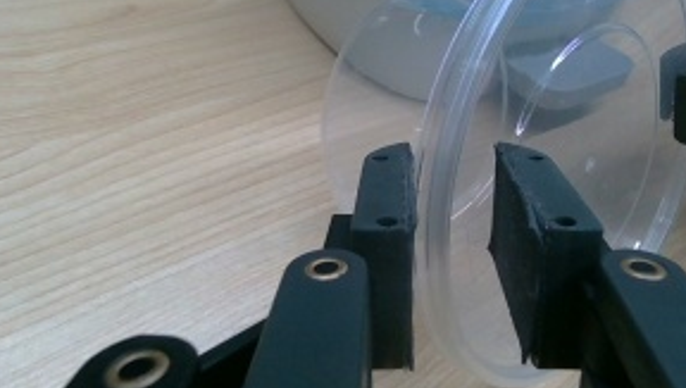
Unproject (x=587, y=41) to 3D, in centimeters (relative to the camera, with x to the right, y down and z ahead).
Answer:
(7.1, -4.4, 14.0)

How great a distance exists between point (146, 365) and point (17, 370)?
0.109 metres

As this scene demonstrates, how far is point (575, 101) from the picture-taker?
0.155 m

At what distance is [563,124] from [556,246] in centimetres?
10.1

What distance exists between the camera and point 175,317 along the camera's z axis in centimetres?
16.1

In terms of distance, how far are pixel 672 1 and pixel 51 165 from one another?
21.2 centimetres

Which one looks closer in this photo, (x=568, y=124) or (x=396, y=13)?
(x=568, y=124)

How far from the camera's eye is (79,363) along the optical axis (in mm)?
150

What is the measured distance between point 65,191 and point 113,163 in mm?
19

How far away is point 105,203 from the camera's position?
0.188m

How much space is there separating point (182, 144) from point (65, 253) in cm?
5.9

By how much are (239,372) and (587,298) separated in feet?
0.159

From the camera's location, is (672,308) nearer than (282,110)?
Yes

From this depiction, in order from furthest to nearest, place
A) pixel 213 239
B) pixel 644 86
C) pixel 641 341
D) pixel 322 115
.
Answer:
1. pixel 322 115
2. pixel 213 239
3. pixel 644 86
4. pixel 641 341

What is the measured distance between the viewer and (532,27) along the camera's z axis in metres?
0.136

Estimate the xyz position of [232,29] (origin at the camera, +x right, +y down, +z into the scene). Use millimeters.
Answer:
(-58, -87, 276)

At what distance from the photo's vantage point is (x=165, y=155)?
207 mm

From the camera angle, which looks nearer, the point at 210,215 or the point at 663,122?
the point at 663,122

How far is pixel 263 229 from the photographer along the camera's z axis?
0.612 ft

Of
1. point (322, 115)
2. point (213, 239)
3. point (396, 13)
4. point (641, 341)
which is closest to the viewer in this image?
point (641, 341)

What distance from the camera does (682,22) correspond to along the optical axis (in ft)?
0.449

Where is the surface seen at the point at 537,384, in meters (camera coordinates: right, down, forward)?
(0.058, 0.057, 0.151)

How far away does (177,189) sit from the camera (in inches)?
7.71
